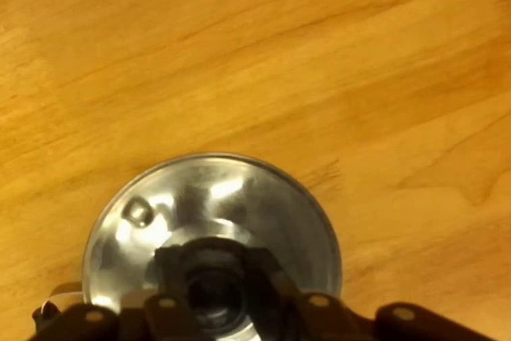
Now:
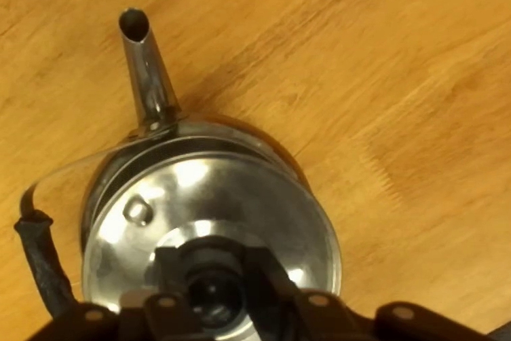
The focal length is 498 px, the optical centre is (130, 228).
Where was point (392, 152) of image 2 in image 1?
hidden
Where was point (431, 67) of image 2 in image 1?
[356, 250]
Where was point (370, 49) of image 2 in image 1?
hidden
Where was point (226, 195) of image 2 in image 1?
moved
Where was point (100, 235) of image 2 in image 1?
moved
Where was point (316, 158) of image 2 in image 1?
hidden
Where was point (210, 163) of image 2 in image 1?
moved
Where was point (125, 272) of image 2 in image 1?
moved
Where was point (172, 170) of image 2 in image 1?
moved
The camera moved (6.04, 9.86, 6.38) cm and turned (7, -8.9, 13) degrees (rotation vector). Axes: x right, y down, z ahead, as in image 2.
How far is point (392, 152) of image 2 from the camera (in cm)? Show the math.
In image 1: hidden, so can't triangulate
Depth ≈ 27.1 cm
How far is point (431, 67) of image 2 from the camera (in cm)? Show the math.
In image 1: (356, 250)
Lens distortion: small
Corrected for the turn = (356, 250) rotated by (-7, 8.9, -13) degrees = (465, 250)
Shift in y = 250 - 67 = 183 px
Pixels from centre = 250 - 228 = 22 px
Depth = (focal length · move down - pixels from centre · move ahead) / shift = (498 · 9.86 - 22 · 6.38) / 183 = (4910.28 - 140.36) / 183 = 4769.92 / 183 = 26.1 cm
